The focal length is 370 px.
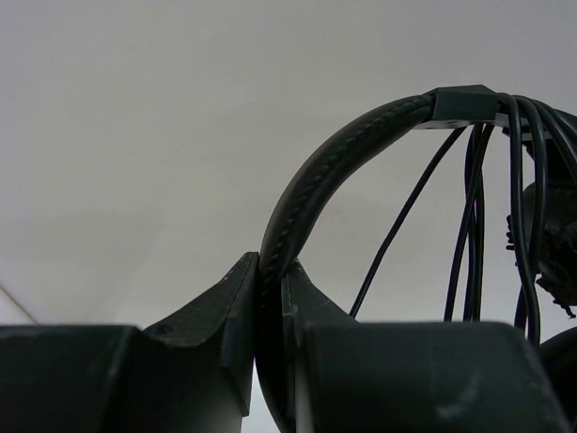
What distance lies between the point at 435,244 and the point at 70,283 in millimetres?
481

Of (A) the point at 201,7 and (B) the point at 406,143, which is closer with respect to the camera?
(A) the point at 201,7

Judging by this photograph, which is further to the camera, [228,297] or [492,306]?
[492,306]

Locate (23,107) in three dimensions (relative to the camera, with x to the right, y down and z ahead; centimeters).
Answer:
(-23.5, -9.6, 32.4)

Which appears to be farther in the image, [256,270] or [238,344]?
[256,270]

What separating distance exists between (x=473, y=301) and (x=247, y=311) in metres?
0.11

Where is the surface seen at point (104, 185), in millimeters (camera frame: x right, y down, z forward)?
(-189, -32, 377)

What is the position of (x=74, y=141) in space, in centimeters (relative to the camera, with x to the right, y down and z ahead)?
(-20.0, -7.0, 34.3)

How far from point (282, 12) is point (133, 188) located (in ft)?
0.74

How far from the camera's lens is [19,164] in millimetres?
370

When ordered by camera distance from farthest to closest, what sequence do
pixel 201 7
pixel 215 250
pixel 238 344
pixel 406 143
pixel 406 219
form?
pixel 215 250 → pixel 406 219 → pixel 406 143 → pixel 201 7 → pixel 238 344

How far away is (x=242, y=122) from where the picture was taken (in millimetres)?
313

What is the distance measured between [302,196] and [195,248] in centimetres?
33.8

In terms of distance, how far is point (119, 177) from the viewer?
368 millimetres

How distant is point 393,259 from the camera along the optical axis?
41.7cm

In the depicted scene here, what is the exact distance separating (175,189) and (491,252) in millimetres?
341

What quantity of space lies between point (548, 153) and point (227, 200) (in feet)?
0.94

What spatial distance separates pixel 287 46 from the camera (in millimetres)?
269

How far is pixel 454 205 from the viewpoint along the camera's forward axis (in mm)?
353

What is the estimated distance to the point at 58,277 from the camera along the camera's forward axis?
502 mm

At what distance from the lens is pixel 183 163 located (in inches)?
13.74

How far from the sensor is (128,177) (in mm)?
367

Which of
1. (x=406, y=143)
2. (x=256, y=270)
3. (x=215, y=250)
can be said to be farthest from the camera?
(x=215, y=250)
